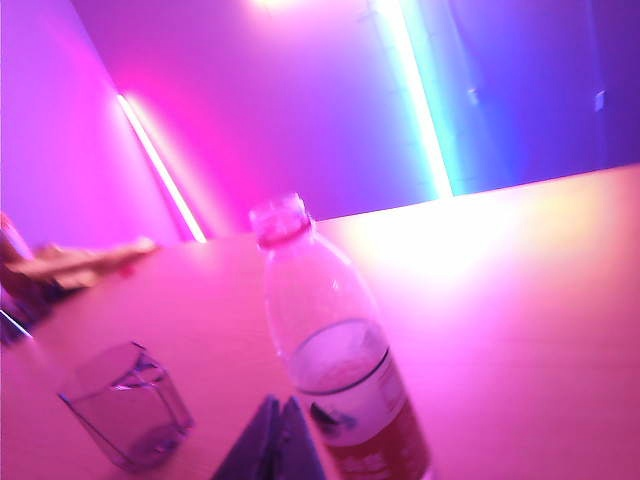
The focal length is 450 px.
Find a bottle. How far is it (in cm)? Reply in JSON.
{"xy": [332, 347], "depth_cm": 24.5}
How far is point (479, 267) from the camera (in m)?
0.543
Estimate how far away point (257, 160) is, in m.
2.344
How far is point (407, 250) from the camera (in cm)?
64.8
